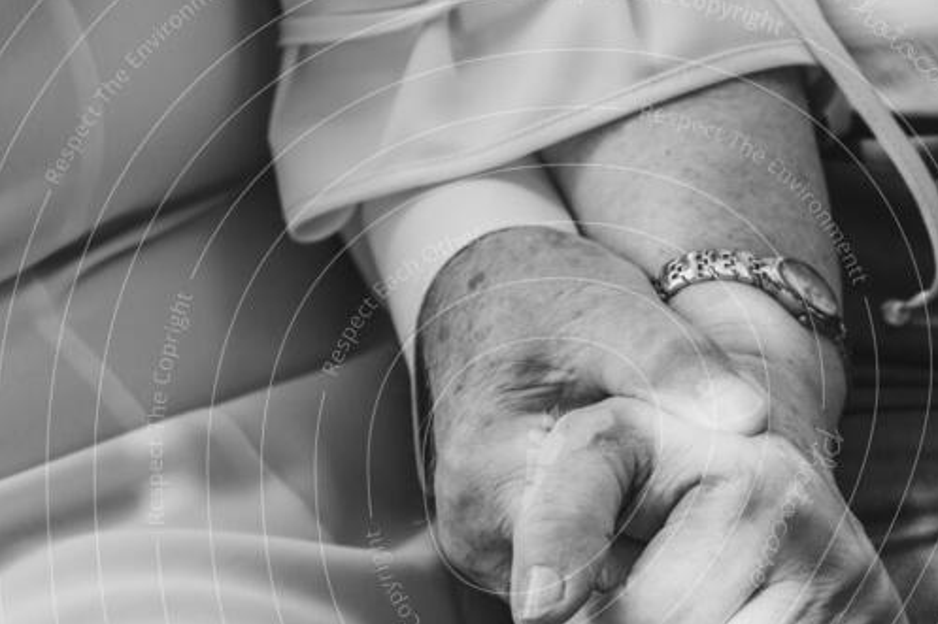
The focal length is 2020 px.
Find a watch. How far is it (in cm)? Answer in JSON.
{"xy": [767, 279], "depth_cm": 66.2}
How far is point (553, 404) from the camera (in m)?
0.641
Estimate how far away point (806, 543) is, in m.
0.650
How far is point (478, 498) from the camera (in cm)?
65.0
